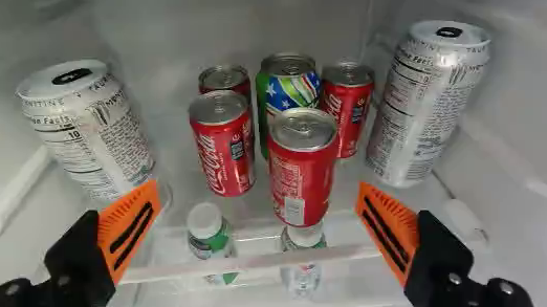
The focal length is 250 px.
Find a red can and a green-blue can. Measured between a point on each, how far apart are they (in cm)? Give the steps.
Red can: at (345, 108), depth ≈ 26.1 cm
Green-blue can: at (288, 90), depth ≈ 23.3 cm
Offset across the image ≈ 6.4 cm
Depth offset = 26.1 - 23.3 = 2.8 cm
Distance = √(offset across the image² + depth offset²) = √(6.4² + 2.8²) = 7.0 cm
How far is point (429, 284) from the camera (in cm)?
10.8
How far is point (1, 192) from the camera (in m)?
0.187
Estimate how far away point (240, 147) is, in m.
0.236
